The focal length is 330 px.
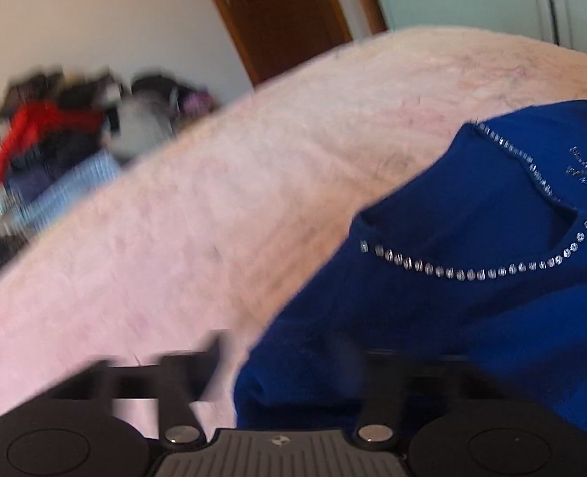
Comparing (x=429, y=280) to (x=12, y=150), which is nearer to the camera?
(x=429, y=280)

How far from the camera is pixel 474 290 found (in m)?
0.14

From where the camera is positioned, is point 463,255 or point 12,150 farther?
point 12,150

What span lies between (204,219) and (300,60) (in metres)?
2.33

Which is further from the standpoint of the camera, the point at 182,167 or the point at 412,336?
the point at 182,167

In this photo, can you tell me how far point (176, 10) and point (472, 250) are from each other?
7.658 feet

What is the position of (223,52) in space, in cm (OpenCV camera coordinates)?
(-46.8, -129.2, 199.3)

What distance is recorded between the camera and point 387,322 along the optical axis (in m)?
0.15

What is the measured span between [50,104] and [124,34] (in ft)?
2.51

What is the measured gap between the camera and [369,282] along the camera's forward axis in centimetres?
16.9

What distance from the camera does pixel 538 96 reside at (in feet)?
0.91

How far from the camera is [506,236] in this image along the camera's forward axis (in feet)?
0.52

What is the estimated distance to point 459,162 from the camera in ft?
0.74

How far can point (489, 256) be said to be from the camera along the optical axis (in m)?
0.15

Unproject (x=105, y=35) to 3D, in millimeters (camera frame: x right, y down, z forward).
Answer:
(-1186, -1332, 1575)

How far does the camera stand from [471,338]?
129 mm

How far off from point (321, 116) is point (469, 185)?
236 millimetres

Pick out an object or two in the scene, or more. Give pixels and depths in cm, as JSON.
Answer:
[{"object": "pink bedspread", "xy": [195, 211], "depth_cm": 31.8}, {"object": "dark blue sweater", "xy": [481, 317], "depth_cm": 13.3}, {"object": "brown door", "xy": [283, 13], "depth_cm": 197.8}]
